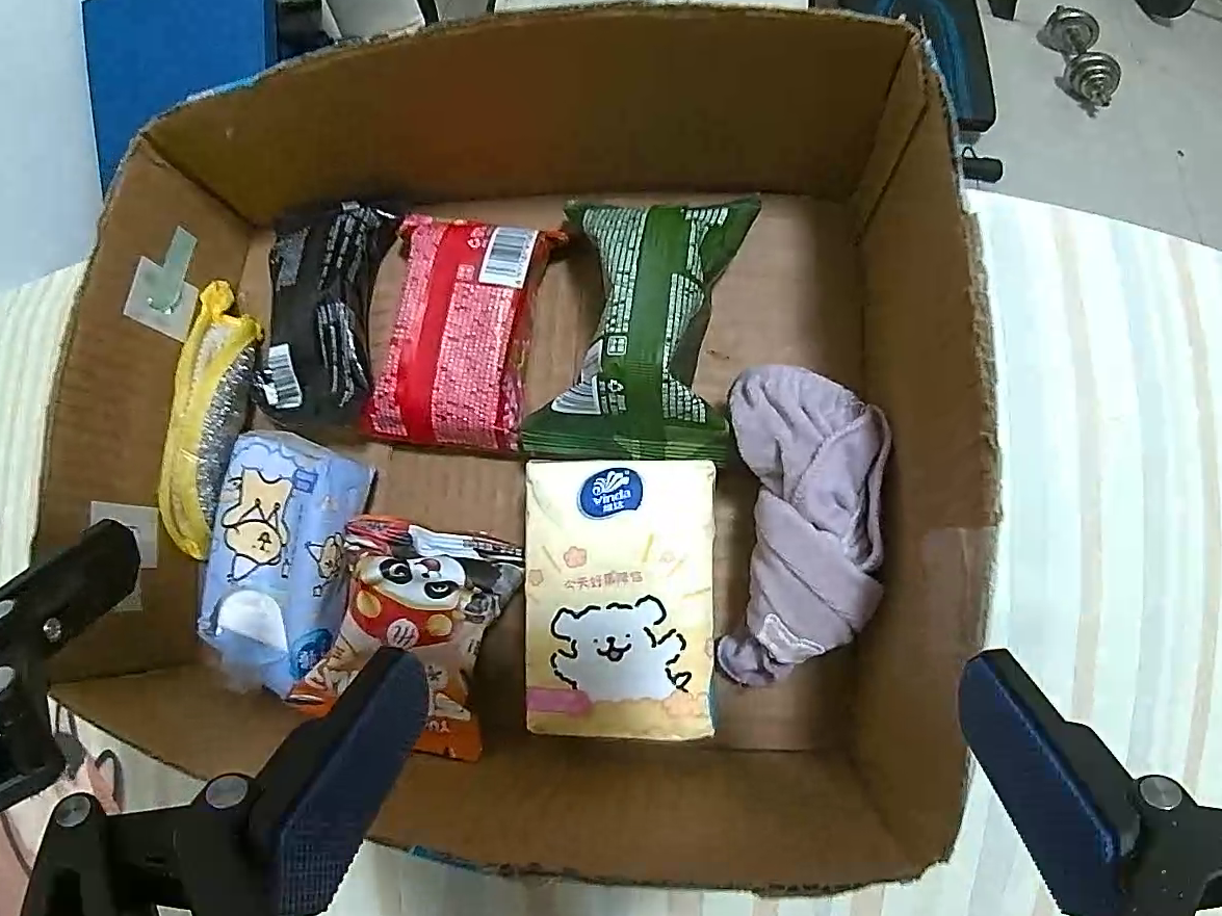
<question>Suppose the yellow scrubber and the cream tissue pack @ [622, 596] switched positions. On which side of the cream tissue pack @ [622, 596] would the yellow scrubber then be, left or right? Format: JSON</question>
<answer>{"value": "right"}</answer>
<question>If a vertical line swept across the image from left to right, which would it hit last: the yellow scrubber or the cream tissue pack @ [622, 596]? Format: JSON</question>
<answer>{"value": "the cream tissue pack"}</answer>
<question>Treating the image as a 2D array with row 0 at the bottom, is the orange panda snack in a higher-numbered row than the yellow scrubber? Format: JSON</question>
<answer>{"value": "no"}</answer>
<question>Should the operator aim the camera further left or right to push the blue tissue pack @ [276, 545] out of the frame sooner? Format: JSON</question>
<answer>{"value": "right"}</answer>
